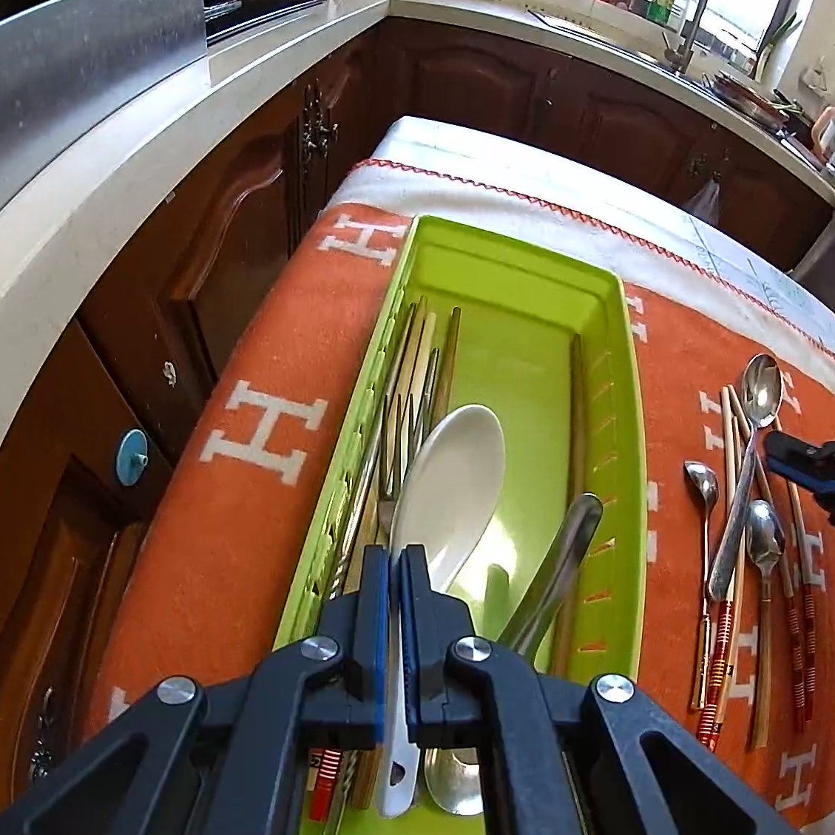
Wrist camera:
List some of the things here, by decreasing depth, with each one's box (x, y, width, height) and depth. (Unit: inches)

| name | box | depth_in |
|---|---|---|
| metal spoon | [707, 354, 76, 247] | 9.3 |
| wooden chopstick | [431, 307, 31, 121] | 8.3 |
| metal spoon | [684, 461, 36, 250] | 8.1 |
| metal fork | [377, 349, 62, 189] | 7.9 |
| wooden chopstick | [550, 334, 36, 344] | 6.4 |
| metal spoon | [424, 493, 180, 324] | 5.2 |

